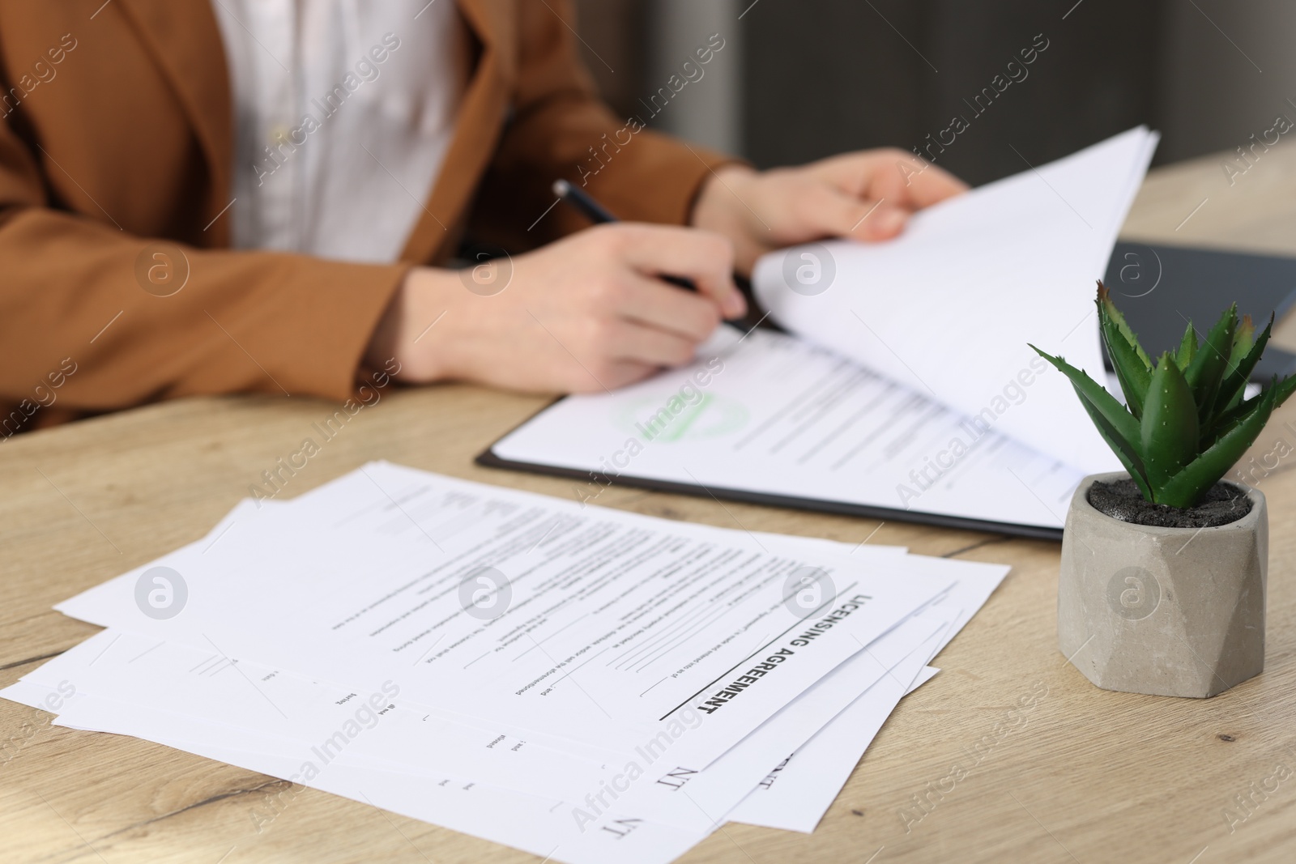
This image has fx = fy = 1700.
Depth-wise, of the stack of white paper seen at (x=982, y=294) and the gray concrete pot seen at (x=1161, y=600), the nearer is the gray concrete pot.
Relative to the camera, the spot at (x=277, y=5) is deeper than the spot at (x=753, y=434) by 211 mm.
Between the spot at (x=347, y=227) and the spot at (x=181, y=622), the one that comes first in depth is the spot at (x=181, y=622).
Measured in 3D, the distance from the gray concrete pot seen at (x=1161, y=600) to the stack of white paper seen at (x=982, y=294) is 271 mm.
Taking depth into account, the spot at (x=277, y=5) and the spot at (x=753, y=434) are 425 mm apart.
